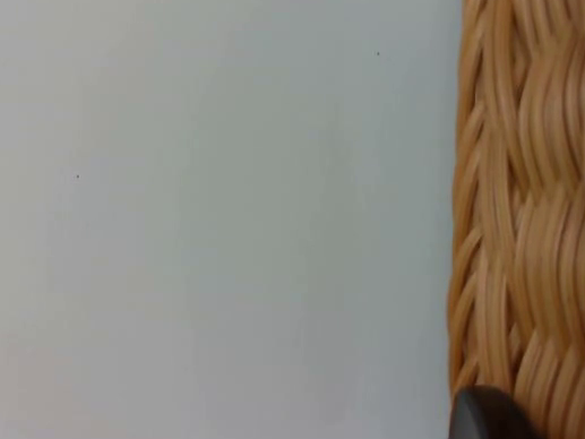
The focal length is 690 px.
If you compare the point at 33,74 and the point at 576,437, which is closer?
the point at 576,437

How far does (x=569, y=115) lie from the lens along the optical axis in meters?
0.097

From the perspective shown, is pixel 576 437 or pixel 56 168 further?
pixel 56 168

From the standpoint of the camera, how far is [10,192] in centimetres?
20.9

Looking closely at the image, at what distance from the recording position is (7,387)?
0.204 meters

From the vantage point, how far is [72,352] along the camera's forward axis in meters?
0.211

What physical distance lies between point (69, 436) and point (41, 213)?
2.68 inches

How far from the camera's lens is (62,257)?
0.213 m

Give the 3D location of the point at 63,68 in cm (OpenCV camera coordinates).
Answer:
(-7.1, -4.7, 21.6)

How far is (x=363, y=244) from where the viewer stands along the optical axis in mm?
245

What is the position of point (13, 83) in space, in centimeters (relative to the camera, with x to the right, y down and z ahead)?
(-8.5, -4.1, 21.2)

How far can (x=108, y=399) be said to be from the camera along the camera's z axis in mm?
213

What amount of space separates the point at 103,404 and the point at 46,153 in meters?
0.079

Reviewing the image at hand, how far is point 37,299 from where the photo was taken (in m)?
0.209

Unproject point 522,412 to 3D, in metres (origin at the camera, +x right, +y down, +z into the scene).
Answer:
(0.034, 0.028, 0.103)

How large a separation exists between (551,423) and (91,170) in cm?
15.9

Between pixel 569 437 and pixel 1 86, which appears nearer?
pixel 569 437

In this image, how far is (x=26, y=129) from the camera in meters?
0.212

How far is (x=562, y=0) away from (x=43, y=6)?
167 millimetres

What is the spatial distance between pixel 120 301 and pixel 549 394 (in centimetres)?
14.7

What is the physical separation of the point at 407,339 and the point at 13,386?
0.132m
